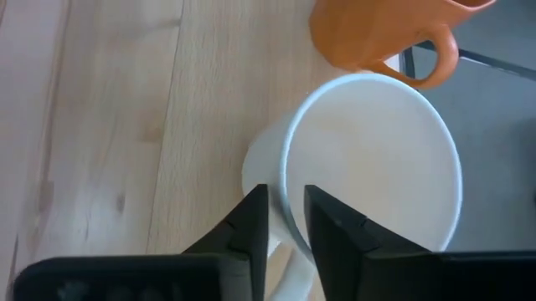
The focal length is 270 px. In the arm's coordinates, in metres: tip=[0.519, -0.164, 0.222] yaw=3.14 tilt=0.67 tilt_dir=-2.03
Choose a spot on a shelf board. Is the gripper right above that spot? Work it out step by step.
Shelf board: pixel (110, 125)
Spot straight below the gripper: (212, 205)
Error right in the image ≈ -0.116 m
Error up in the image ≈ 0.083 m
Image right, in the arm's axes = (cos(yaw), sin(yaw)) = (cos(3.14), sin(3.14)) = (-1.000, 0.002)
Image up, in the arm's axes = (-sin(yaw), cos(yaw)) = (-0.002, -1.000)
Move = error right * image right + error up * image up = -0.116 * (-1.000, 0.002) + 0.083 * (-0.002, -1.000) = (0.116, -0.083) m
Goal = tip + move = (0.519, -0.164) + (0.116, -0.083) = (0.635, -0.247) m
Distance to move = sqrt(0.116^2 + (-0.083)^2) = 0.143 m
Lined up (within 0.02 m)? 0.143 >= 0.02, so no
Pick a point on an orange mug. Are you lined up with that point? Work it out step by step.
Orange mug: pixel (378, 33)
Spot straight below the gripper: (212, 205)
Error right in the image ≈ 0.071 m
Error up in the image ≈ 0.104 m
Image right, in the arm's axes = (cos(yaw), sin(yaw)) = (cos(3.14), sin(3.14)) = (-1.000, 0.002)
Image up, in the arm's axes = (-sin(yaw), cos(yaw)) = (-0.002, -1.000)
Move = error right * image right + error up * image up = 0.071 * (-1.000, 0.002) + 0.104 * (-0.002, -1.000) = (-0.071, -0.104) m
Goal = tip + move = (0.519, -0.164) + (-0.071, -0.104) = (0.448, -0.268) m
Distance to move = sqrt((-0.071)^2 + (-0.104)^2) = 0.126 m
Lined up (within 0.02 m)? 0.126 >= 0.02, so no
